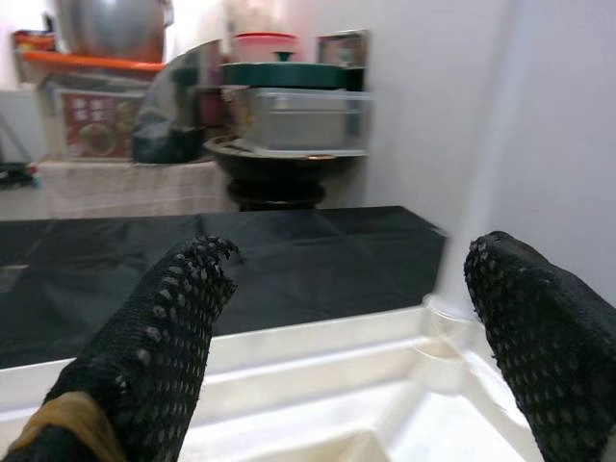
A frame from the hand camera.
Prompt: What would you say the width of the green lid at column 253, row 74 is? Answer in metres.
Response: 0.054

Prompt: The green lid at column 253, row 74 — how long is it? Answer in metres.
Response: 0.302

